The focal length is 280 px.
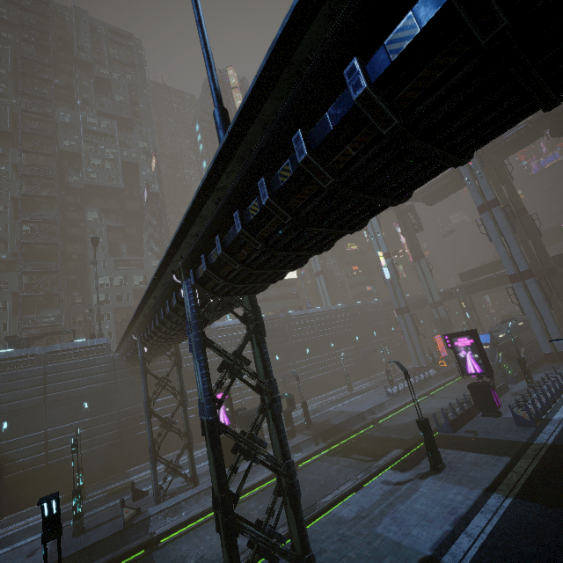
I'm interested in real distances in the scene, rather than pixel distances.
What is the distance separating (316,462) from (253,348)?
15.7 meters

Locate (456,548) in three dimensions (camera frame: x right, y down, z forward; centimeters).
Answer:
(593, 902, 952)

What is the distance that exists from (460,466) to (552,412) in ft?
30.3

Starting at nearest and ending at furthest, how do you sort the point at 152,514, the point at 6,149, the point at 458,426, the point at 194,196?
the point at 194,196 → the point at 152,514 → the point at 458,426 → the point at 6,149

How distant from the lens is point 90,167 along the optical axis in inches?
1905

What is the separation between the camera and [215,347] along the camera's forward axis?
10664 mm

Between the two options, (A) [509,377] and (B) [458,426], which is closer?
(B) [458,426]

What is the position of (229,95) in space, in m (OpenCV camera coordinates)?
(-13.20, -46.93, 71.00)

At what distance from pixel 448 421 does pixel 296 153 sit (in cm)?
2105

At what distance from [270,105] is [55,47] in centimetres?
7963

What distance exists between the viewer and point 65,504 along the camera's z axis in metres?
23.2

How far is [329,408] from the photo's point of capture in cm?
3441

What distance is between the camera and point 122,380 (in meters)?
31.3

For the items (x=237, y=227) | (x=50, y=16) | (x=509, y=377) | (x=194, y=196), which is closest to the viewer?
(x=237, y=227)

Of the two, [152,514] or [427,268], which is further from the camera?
[427,268]

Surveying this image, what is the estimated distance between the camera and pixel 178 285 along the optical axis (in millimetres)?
12086

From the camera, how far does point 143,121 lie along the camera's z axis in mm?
60844

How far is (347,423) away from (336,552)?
17815 mm

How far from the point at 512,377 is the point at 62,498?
42.2 meters

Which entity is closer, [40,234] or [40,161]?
[40,234]

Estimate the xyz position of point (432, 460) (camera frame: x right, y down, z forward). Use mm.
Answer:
(7851, 9315, 14648)

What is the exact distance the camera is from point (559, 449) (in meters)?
13.9

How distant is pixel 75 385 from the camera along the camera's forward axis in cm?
2894
